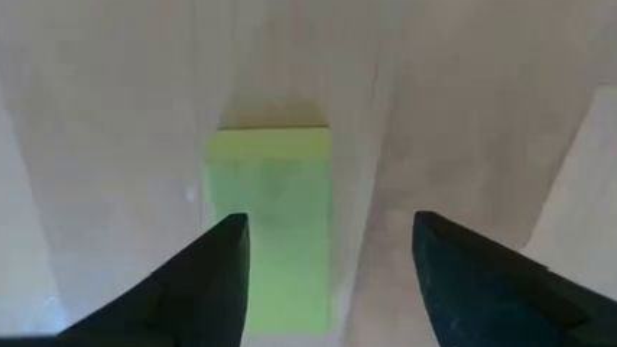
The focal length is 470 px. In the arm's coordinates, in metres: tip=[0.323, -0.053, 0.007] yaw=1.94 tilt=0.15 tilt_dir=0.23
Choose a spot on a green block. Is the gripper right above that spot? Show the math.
Green block: pixel (275, 233)
Where the gripper would land: (329, 233)
Error right in the image ≈ -0.013 m
Error up in the image ≈ 0.001 m
Image right, in the arm's axes = (cos(yaw), sin(yaw)) = (cos(1.94), sin(1.94)) = (-0.361, 0.933)
Image up, in the arm's axes = (-sin(yaw), cos(yaw)) = (-0.933, -0.361)
Move = error right · image right + error up · image up = -0.013 · (-0.361, 0.933) + 0.001 · (-0.933, -0.361) = (0.004, -0.012) m
Goal = tip + move = (0.323, -0.053) + (0.004, -0.012) = (0.327, -0.065) m
Length of the move = √(0.004² + (-0.012)²) = 0.013 m
Lined up (within 0.02 m)? 0.013 < 0.02, so yes
